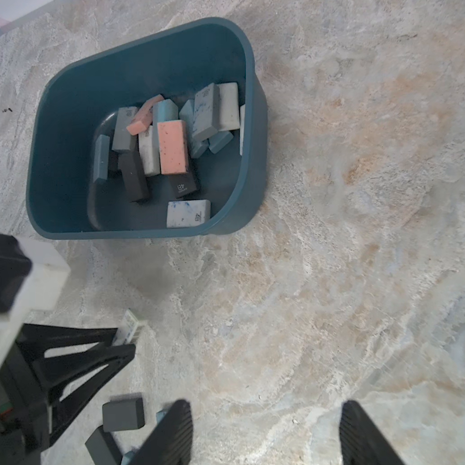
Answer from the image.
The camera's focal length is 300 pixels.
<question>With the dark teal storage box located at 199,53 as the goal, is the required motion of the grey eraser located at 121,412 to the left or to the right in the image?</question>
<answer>Right.</answer>
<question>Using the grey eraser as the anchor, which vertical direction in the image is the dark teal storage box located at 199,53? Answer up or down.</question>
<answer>Up.</answer>
